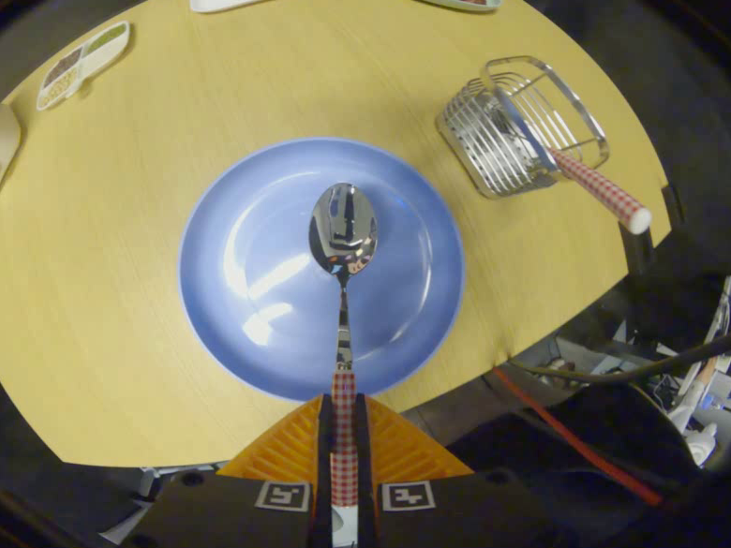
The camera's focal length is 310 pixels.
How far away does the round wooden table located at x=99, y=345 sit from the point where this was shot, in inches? 9 in or so.
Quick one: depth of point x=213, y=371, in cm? It's roughly 23 cm from the lens.
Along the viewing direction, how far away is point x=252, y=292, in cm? Looks like 23 cm.
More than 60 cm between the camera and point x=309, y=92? No
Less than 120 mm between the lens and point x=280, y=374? No
